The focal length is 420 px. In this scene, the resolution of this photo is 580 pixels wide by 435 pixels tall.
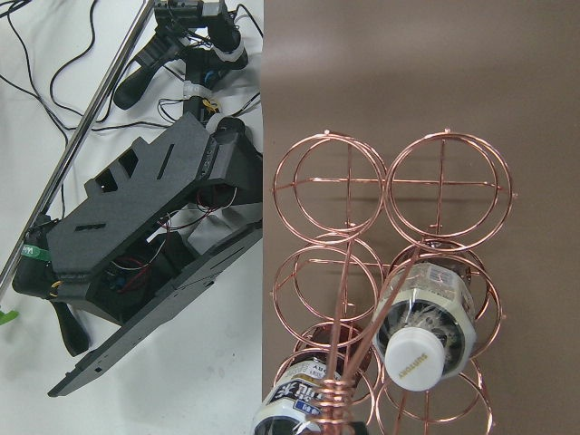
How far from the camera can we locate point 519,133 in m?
0.404

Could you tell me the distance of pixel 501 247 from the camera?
1.362 feet

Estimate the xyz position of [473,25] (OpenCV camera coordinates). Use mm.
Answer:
(179, -190, 411)

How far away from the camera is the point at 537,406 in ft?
1.355

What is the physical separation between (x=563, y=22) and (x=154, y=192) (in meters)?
0.449

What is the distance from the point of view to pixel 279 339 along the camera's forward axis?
1.620 feet

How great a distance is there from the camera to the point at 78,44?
0.704m

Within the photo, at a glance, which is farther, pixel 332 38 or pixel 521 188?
pixel 332 38

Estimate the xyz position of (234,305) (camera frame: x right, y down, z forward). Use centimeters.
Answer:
(-8.4, 12.8, 62.9)

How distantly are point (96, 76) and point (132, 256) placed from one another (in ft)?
1.104

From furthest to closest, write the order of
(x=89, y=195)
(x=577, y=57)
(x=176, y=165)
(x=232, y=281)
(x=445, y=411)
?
(x=232, y=281) > (x=89, y=195) > (x=176, y=165) > (x=445, y=411) > (x=577, y=57)

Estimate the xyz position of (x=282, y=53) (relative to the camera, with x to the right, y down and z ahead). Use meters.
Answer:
(-0.009, -0.187, 0.473)

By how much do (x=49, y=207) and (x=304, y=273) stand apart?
1.509 ft

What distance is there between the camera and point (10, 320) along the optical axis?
30.98 inches

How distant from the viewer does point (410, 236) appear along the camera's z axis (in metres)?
0.442

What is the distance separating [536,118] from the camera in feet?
1.308

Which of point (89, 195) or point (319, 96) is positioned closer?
point (319, 96)

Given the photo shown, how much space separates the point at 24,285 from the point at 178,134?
0.342 metres

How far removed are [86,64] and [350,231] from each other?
1.792 feet

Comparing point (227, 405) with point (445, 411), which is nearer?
point (445, 411)

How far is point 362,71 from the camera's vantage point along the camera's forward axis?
0.447 meters

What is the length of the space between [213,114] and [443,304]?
17.24 inches

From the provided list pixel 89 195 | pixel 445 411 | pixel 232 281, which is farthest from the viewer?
pixel 232 281
